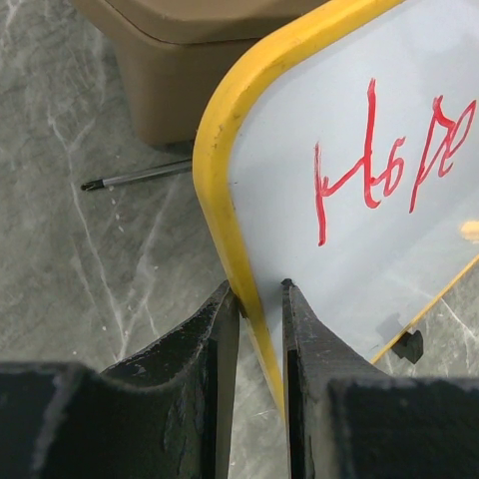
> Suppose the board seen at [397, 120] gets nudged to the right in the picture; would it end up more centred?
No.
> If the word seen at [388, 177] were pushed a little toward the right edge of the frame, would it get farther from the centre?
Yes.
